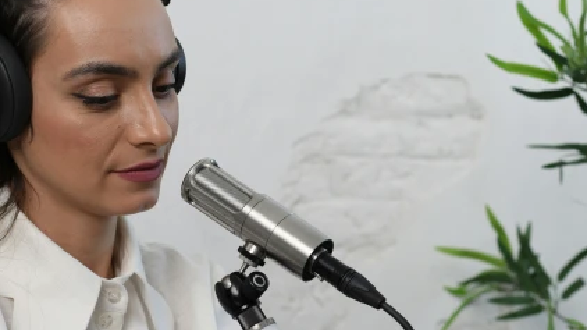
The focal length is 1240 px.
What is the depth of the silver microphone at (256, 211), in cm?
104.5
